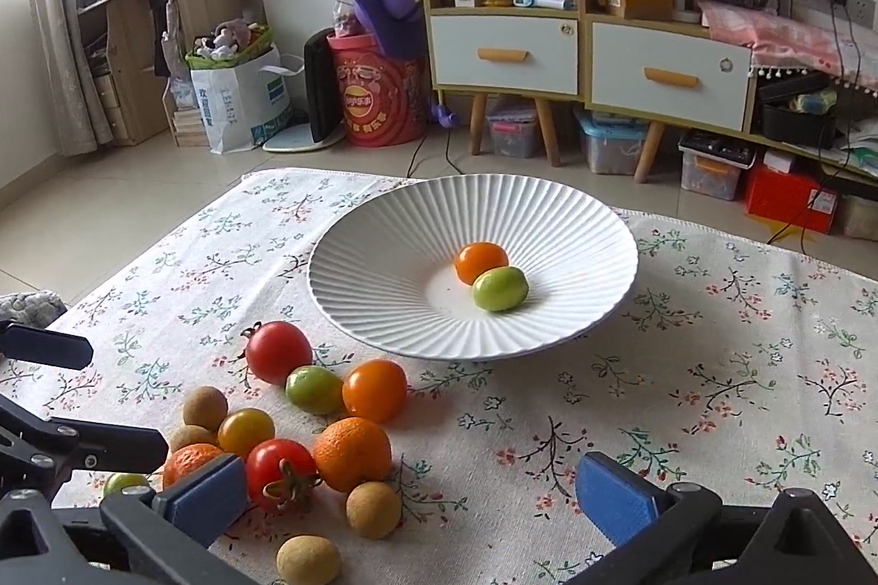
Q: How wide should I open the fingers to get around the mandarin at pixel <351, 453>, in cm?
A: 3.6 centimeters
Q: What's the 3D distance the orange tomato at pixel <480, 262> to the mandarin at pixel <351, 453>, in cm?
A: 16.0 centimeters
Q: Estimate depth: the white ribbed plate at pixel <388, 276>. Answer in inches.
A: 13.7 inches
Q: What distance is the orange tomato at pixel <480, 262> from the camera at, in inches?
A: 13.0 inches
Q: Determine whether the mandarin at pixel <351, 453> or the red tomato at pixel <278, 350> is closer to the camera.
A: the mandarin
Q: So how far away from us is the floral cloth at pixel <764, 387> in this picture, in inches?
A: 10.3 inches
